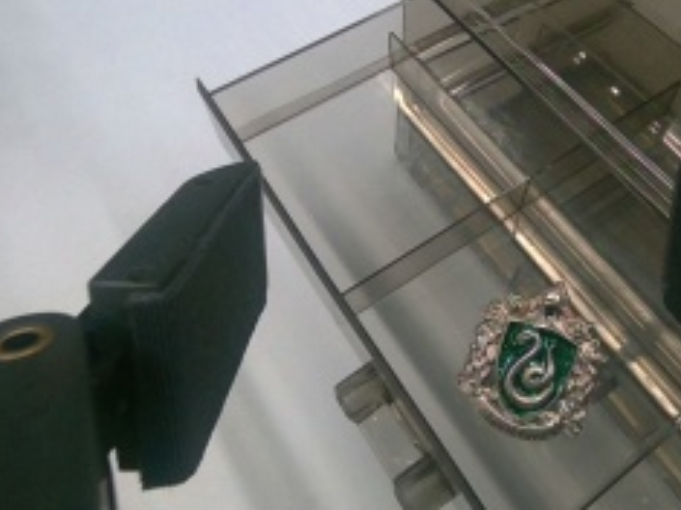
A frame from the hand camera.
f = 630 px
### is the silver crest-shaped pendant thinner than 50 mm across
Yep.

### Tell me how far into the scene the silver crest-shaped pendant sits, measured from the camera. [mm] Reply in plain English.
Roughly 160 mm.

